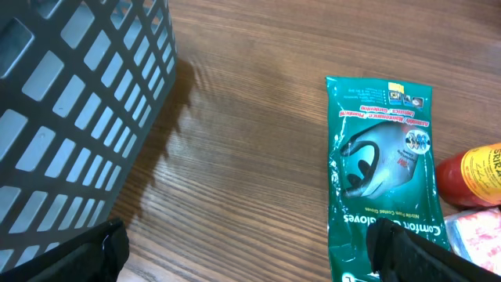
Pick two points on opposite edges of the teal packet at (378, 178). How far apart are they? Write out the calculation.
True size ≈ 12.3 cm
Endpoints: (329, 179), (434, 178)
Size in the image = √((434 − 329)² + (179 − 178)²) = 105 px
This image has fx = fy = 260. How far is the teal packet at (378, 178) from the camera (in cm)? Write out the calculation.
Distance = focal length × true size / size in the image = 260 × 12.3 / 105 = 30.5 cm
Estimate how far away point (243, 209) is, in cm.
29.7
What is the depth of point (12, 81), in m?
0.120
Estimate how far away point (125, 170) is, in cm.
28.0
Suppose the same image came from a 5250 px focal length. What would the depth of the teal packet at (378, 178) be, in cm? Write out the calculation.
Distance = focal length × true size / size in the image = 5250 × 12.3 / 105 = 615.0 cm
